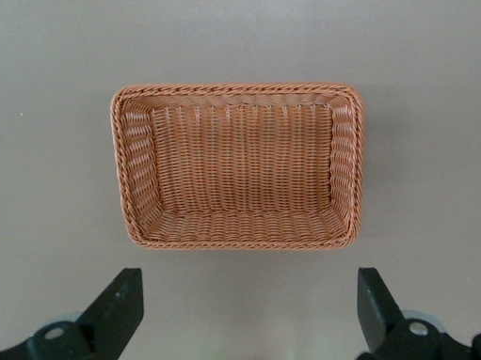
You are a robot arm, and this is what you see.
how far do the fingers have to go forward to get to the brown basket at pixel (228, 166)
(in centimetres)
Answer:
Roughly 39.9 centimetres.
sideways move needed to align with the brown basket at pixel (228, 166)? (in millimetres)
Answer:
Looks like 61 millimetres to the left.
